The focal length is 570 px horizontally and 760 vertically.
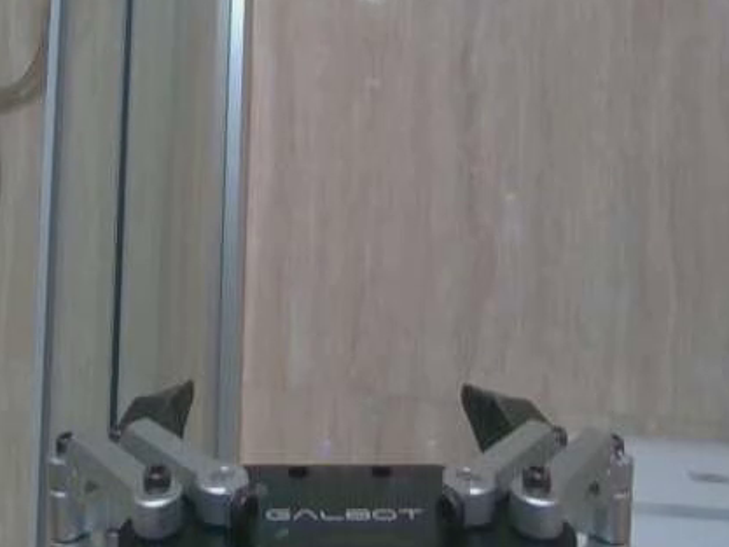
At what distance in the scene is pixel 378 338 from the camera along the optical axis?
87.8cm

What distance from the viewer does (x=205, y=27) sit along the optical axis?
79.9 centimetres

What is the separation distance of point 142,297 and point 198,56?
1.049ft

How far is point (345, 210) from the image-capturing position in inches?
35.05

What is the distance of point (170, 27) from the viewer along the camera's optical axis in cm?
64.0

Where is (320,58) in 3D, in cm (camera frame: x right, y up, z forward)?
(-7.4, 26.1, 90.2)

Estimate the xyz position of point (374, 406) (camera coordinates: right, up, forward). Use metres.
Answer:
(0.011, -0.148, 0.871)

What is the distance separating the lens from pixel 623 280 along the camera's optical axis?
0.894 m

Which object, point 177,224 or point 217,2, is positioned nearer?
point 177,224

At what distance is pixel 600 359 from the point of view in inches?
35.06

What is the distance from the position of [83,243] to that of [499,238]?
0.618 m

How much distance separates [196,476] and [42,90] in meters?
0.940

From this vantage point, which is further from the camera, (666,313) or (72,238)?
(666,313)

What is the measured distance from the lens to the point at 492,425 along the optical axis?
180 mm

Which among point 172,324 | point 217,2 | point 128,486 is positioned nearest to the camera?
point 128,486

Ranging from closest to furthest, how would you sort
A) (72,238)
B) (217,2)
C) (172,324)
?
(72,238), (172,324), (217,2)

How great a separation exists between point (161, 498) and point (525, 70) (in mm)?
873

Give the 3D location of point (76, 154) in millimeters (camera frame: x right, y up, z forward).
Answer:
(-249, 76, 460)

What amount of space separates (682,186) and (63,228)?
0.852m

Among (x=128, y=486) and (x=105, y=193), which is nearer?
(x=128, y=486)

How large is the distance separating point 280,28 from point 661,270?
0.648 m

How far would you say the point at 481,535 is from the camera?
135mm

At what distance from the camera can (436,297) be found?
2.902 feet
